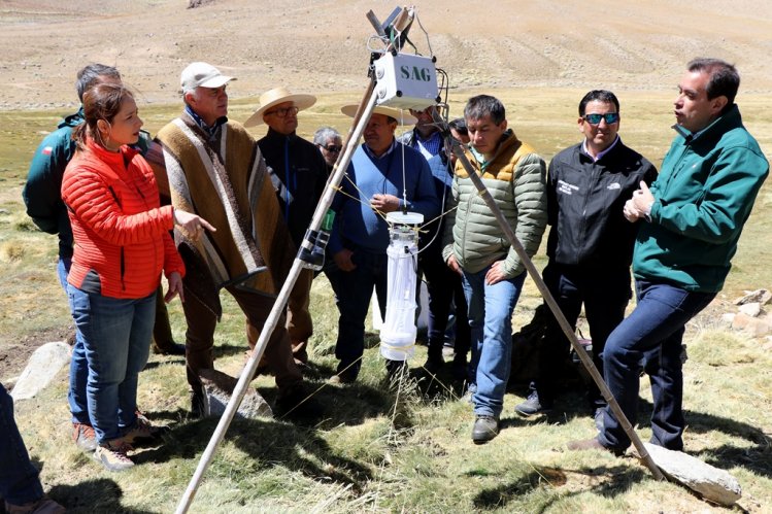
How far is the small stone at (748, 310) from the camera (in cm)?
780.1
